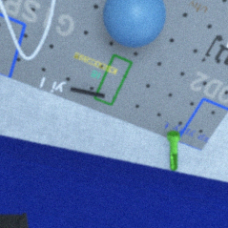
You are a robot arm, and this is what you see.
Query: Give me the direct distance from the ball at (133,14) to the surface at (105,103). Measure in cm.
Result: 12.8 cm
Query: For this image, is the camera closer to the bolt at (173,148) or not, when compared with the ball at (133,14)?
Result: No
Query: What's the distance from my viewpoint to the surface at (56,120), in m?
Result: 0.385 m
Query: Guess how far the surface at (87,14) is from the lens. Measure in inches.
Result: 12.8 in
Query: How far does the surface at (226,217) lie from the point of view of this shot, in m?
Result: 0.855 m
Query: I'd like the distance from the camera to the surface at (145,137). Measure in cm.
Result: 39.4 cm
